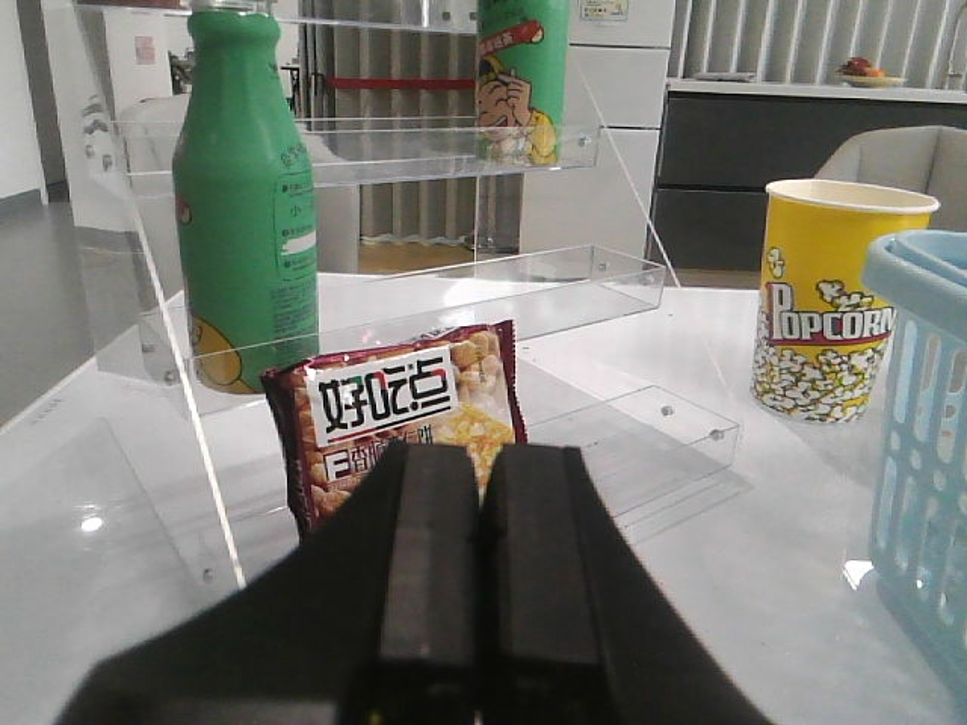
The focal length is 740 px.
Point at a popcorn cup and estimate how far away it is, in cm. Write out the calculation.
Pixel: (831, 295)
Opposite edges: (834, 422), (854, 183)
Apparent size = √((854 - 834)² + (422 - 183)²) = 240 px
Real size ≈ 19.2 cm
Distance = focal length · real size / apparent size = 740 · 19.2 / 240 = 59.2 cm
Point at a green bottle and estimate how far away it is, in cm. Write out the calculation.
Pixel: (244, 198)
Opposite edges: (176, 200), (313, 190)
Apparent size = √((313 - 176)² + (200 - 190)²) = 137 px
Real size ≈ 6.3 cm
Distance = focal length · real size / apparent size = 740 · 6.3 / 137 = 34.0 cm
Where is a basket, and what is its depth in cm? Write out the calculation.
Pixel: (922, 438)
Opposite edges: (914, 231), (914, 636)
Apparent size = 636 - 231 = 405 px
Real size ≈ 20.1 cm
Distance = focal length · real size / apparent size = 740 · 20.1 / 405 = 36.7 cm
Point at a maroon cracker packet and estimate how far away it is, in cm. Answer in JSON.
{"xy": [401, 416], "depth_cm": 36.7}
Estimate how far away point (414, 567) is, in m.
0.082
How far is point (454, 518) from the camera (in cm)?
9.4
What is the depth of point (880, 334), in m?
0.561
